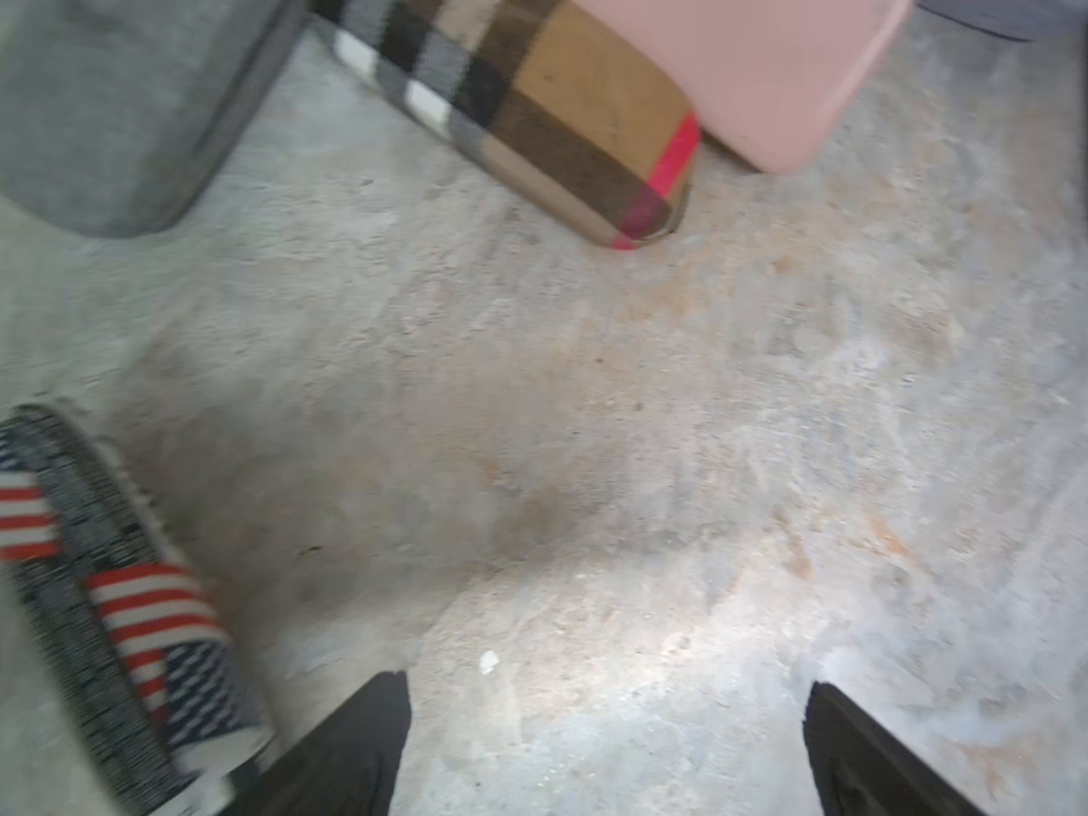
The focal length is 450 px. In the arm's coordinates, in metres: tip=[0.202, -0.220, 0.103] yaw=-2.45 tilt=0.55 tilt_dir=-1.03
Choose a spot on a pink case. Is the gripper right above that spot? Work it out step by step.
Pink case: at (772, 63)
Going straight down, the gripper lands at: (590, 575)
Gap right in the picture ≈ 0.071 m
Gap up in the picture ≈ 0.191 m
Picture right, in the arm's axes = (cos(yaw), sin(yaw)) = (cos(-2.45), sin(-2.45)) = (-0.770, -0.638)
Picture up, in the arm's axes = (-sin(yaw), cos(yaw)) = (0.638, -0.770)
Move = gap right × picture right + gap up × picture up = 0.071 × (-0.770, -0.638) + 0.191 × (0.638, -0.770) = (0.067, -0.192) m
New position = tip + move = (0.202, -0.220) + (0.067, -0.192) = (0.269, -0.412) m
Distance to move = √(0.067² + (-0.192)²) = 0.203 m
Lined up (within 0.02 m)? 0.203 ≥ 0.02, so no
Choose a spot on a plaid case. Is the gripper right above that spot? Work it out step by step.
Plaid case: at (517, 77)
Going straight down, the gripper lands at: (590, 575)
Gap right in the picture ≈ -0.027 m
Gap up in the picture ≈ 0.174 m
Picture right, in the arm's axes = (cos(yaw), sin(yaw)) = (cos(-2.45), sin(-2.45)) = (-0.770, -0.638)
Picture up, in the arm's axes = (-sin(yaw), cos(yaw)) = (0.638, -0.770)
Move = gap right × picture right + gap up × picture up = -0.027 × (-0.770, -0.638) + 0.174 × (0.638, -0.770) = (0.132, -0.117) m
New position = tip + move = (0.202, -0.220) + (0.132, -0.117) = (0.334, -0.337) m
Distance to move = √(0.132² + (-0.117)²) = 0.176 m
Lined up (within 0.02 m)? 0.176 ≥ 0.02, so no
